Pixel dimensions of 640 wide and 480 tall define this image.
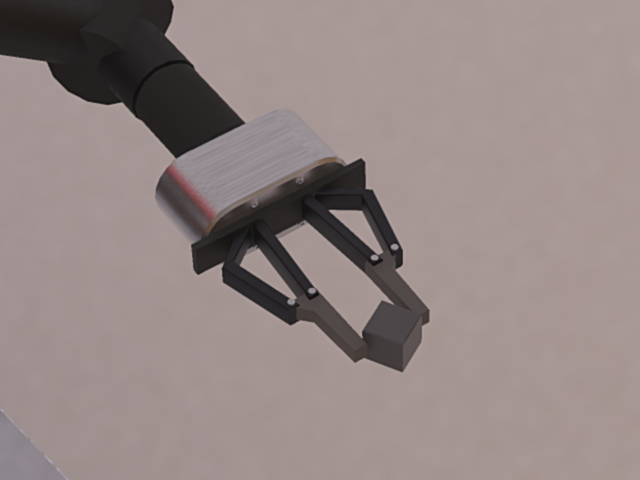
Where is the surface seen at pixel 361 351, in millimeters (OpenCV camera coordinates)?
(24, 66, 1312)

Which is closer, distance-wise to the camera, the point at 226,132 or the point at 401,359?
the point at 401,359

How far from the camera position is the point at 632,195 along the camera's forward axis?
8.343ft

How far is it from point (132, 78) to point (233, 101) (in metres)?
1.22

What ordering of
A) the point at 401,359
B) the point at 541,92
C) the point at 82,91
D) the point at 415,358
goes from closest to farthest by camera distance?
the point at 401,359, the point at 82,91, the point at 415,358, the point at 541,92

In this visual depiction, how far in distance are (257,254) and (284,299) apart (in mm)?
1165

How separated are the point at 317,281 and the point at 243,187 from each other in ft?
3.61

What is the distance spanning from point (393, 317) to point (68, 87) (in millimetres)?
321

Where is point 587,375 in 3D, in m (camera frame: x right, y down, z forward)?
(0.284, 0.144, 2.366)

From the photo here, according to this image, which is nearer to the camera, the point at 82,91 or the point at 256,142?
the point at 256,142

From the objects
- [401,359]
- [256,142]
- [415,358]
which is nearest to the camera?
[401,359]

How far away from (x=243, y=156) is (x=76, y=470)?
3.206ft

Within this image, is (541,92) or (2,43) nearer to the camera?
(2,43)

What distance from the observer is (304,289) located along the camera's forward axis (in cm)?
133.6

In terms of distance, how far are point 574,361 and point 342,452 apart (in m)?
0.28

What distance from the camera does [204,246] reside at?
135.8cm

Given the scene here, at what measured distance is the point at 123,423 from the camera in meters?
2.34

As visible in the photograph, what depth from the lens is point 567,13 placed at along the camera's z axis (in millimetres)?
2756

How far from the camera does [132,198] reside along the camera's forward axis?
2.56 meters

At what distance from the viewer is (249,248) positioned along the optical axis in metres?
1.39

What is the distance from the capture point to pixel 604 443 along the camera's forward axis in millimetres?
2304

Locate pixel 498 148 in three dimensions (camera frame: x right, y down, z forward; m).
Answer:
(0.208, -0.107, 2.600)

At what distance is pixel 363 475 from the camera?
2.29 m
